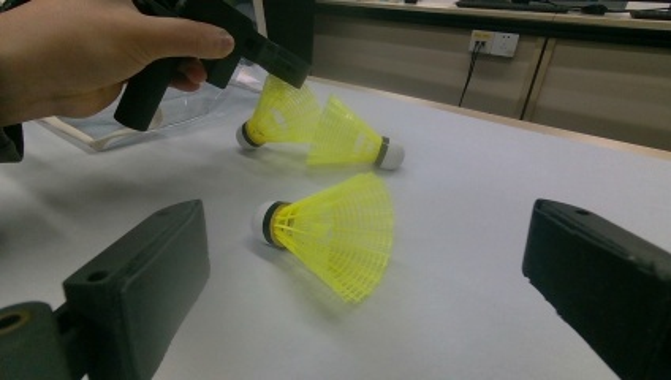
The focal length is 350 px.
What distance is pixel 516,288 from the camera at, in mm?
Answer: ~188 millimeters.
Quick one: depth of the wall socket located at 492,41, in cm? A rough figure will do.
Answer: ~134 centimeters.
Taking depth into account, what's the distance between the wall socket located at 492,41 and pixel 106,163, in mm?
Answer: ~1431 millimeters.
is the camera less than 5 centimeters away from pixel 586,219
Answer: No.
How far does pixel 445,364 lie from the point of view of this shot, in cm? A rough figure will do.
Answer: ~15 centimeters.
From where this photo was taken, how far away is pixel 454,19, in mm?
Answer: ~1383 millimeters.
